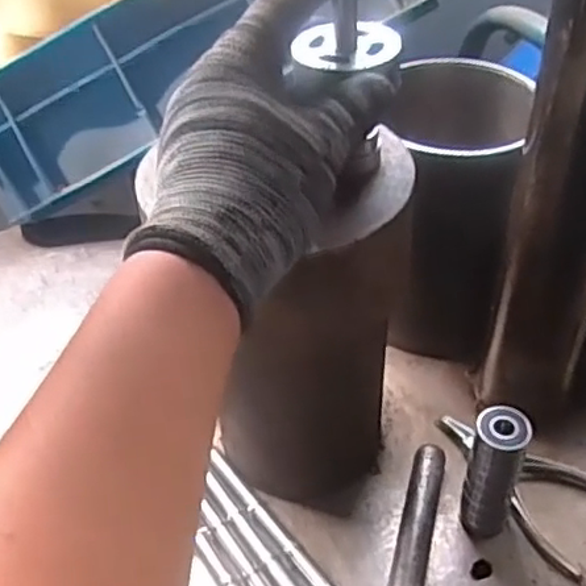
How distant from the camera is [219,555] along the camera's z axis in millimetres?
481

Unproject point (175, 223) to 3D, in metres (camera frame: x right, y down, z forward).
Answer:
(-0.044, -0.026, 0.300)

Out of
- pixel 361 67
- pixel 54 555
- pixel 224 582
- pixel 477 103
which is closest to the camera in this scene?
pixel 54 555

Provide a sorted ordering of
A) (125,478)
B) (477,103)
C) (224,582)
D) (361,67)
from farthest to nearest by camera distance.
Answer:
(477,103), (224,582), (361,67), (125,478)

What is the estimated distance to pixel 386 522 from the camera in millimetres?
506

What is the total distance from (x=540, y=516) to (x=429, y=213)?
22.2 centimetres

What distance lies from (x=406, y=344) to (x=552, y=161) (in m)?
0.224

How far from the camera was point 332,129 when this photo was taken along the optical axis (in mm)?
334

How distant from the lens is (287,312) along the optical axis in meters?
0.392

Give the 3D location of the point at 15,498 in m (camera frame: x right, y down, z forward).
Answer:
(-0.078, 0.058, 0.220)

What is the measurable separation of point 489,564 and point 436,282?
206 mm

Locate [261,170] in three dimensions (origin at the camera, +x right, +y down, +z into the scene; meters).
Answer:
(-0.012, -0.048, 0.312)

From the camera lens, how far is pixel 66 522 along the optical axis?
0.217 meters

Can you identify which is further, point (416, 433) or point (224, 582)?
point (416, 433)

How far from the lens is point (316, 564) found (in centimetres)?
47.9

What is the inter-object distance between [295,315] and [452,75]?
0.294 meters

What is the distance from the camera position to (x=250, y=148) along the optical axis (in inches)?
12.37

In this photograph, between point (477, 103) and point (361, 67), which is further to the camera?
point (477, 103)

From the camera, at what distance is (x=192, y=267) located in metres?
0.291

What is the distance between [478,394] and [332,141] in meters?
0.309

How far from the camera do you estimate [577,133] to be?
414mm

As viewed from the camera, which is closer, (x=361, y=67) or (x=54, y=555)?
(x=54, y=555)
